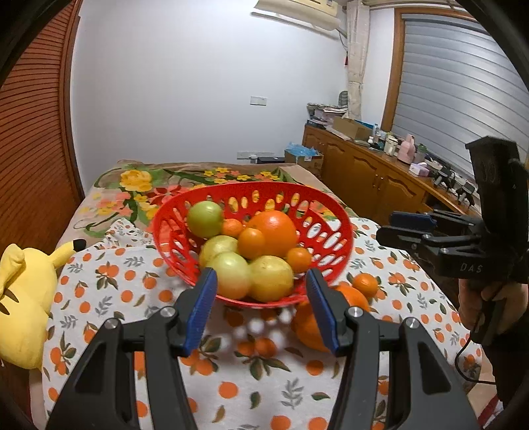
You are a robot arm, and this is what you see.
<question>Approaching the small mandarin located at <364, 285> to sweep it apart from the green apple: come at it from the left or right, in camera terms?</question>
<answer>left</answer>
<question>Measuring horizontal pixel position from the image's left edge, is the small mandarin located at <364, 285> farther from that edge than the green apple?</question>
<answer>yes</answer>
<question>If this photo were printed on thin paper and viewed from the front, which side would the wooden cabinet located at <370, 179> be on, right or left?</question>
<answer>right</answer>
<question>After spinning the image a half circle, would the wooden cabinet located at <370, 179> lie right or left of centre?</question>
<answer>left</answer>
